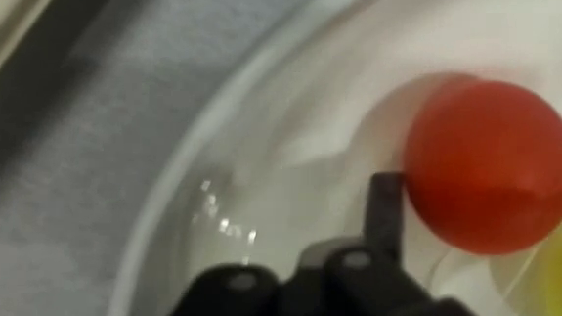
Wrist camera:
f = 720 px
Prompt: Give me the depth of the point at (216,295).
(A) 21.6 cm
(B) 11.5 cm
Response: (B) 11.5 cm

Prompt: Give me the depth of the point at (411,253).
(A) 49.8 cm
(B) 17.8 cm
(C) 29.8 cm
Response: (B) 17.8 cm

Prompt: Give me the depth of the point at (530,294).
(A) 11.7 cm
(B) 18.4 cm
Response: (B) 18.4 cm

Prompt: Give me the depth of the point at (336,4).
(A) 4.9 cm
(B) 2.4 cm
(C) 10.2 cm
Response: (C) 10.2 cm

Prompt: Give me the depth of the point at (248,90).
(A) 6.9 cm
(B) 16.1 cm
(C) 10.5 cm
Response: (C) 10.5 cm

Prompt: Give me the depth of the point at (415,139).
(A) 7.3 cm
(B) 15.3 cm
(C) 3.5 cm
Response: (B) 15.3 cm

